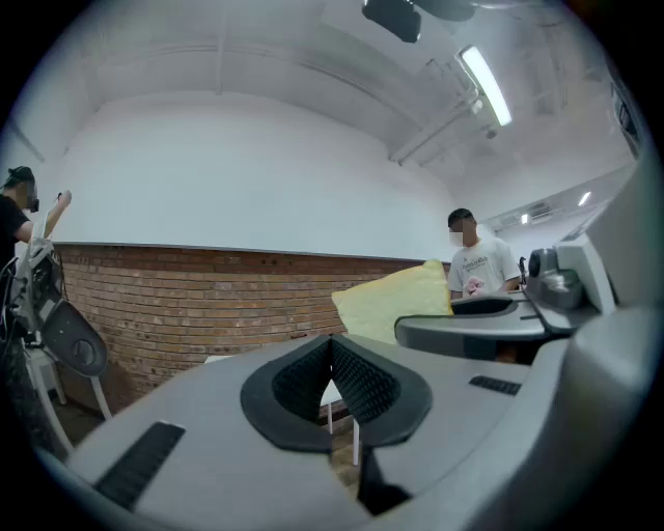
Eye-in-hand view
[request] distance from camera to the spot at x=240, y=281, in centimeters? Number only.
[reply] 91.7
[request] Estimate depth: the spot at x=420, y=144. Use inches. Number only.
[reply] 61.0
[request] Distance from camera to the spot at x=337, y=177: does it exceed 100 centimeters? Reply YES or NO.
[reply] YES
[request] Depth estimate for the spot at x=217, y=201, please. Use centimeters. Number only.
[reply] 77.7
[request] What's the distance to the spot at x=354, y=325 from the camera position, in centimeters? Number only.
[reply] 14.8
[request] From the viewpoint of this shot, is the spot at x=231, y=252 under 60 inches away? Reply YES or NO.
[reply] YES
